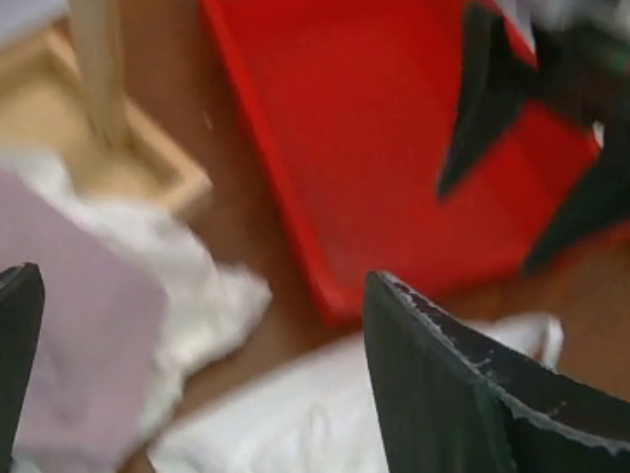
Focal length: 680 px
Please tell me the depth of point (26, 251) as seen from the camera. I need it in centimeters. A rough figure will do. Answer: 42 cm.
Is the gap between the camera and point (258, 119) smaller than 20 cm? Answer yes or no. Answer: no
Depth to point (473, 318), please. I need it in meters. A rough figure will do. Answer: 0.59 m.
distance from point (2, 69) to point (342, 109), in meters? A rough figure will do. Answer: About 0.33 m.
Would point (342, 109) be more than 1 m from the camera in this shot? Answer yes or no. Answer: no
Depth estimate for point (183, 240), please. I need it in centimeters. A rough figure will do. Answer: 53 cm from the camera.
